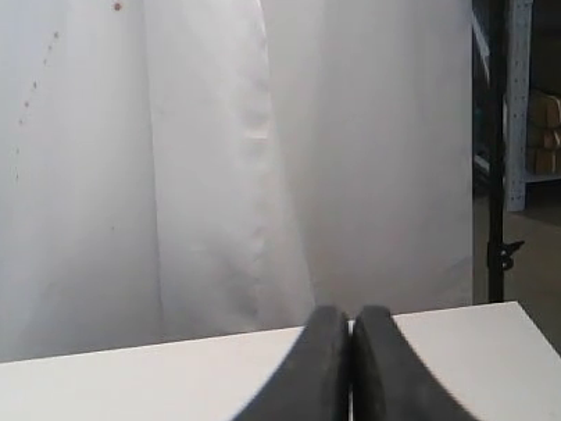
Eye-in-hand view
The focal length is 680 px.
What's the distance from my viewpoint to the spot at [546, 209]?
2987 mm
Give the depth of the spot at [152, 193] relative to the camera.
841 mm
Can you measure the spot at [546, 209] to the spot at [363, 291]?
2305 mm
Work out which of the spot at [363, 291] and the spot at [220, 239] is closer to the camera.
The spot at [220, 239]
